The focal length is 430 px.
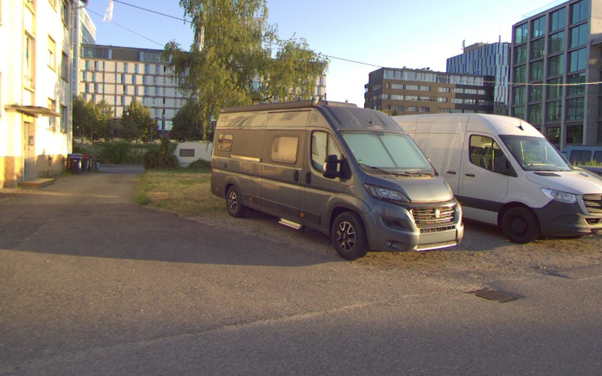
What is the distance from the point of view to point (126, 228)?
23.8ft

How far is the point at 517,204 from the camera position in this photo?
8.71m

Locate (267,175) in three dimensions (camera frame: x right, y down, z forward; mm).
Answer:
(-680, -236, 8460)

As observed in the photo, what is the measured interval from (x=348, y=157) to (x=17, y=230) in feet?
17.4

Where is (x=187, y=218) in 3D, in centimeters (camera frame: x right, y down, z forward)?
(-243, 62, 899)

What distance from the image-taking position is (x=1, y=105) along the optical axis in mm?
12753

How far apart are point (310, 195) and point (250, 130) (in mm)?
2426

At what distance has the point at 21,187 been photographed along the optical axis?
12.1 metres

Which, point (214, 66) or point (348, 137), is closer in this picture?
point (348, 137)

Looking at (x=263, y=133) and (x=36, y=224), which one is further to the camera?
(x=263, y=133)

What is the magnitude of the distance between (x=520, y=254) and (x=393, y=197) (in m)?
2.81

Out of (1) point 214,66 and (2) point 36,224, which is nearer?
(2) point 36,224

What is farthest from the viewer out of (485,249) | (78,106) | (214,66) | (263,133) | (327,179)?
(78,106)

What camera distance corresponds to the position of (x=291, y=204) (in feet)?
25.8

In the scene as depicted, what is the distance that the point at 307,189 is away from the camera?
7561mm

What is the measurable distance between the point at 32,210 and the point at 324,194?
5.79m

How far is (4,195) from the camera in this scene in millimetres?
10146

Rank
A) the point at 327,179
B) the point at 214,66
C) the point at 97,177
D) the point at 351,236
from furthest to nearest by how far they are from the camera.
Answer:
the point at 214,66
the point at 97,177
the point at 327,179
the point at 351,236

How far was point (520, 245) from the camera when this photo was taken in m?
8.19

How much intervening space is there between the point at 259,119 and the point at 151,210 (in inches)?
128

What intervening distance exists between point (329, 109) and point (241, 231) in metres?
2.74

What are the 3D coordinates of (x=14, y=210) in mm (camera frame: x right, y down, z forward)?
(-5667, 423, 8079)

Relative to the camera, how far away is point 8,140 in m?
13.0
